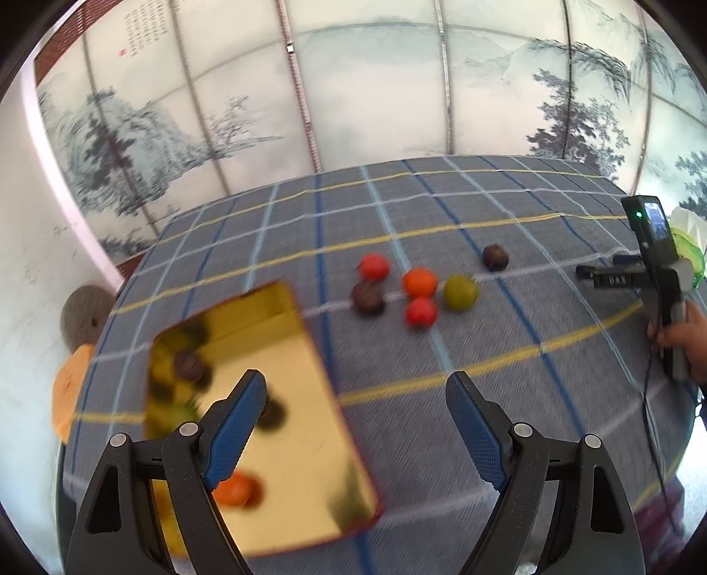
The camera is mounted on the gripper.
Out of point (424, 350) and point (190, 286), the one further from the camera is point (190, 286).
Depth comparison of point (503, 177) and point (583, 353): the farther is point (503, 177).
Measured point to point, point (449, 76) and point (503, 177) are 20.4 inches apart.
